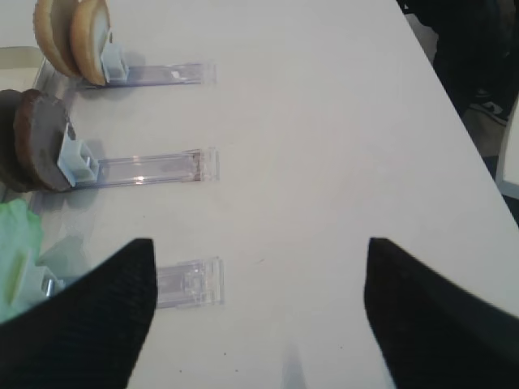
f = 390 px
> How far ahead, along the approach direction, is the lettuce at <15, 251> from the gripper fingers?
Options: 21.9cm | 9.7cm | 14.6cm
14.6cm
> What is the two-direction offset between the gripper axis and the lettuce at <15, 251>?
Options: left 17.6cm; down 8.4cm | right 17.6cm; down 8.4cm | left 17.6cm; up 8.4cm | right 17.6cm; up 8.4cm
left 17.6cm; down 8.4cm
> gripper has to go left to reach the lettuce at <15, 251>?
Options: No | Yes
Yes
